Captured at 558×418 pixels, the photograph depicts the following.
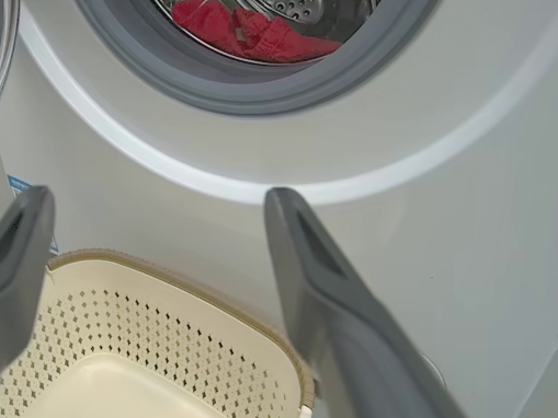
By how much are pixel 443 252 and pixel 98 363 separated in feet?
1.18

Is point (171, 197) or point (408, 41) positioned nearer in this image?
point (408, 41)

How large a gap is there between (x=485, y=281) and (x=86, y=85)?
36.0 cm

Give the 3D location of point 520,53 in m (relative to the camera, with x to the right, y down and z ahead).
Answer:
(0.133, -0.089, 0.340)

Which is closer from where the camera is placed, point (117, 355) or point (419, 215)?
point (419, 215)

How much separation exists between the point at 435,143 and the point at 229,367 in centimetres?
26.4

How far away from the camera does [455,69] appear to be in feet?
1.18

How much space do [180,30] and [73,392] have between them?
1.250 ft

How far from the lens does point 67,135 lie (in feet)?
1.66

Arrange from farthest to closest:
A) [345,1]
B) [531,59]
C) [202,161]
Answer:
[345,1]
[202,161]
[531,59]

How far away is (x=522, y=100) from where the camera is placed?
1.116 feet

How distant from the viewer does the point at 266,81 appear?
1.360ft

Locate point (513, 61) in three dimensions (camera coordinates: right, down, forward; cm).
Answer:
(13.1, -8.5, 34.4)

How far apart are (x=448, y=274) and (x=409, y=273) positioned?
0.086 feet

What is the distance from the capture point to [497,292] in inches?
16.76

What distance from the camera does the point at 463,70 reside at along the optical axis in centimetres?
35.8

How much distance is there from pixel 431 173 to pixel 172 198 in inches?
8.73

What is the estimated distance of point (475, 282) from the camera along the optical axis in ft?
1.40

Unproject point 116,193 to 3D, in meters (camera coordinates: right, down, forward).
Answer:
(-0.160, -0.014, 0.525)

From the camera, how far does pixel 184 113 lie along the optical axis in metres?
0.46

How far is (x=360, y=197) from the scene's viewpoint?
16.51 inches

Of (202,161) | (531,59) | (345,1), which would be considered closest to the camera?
(531,59)
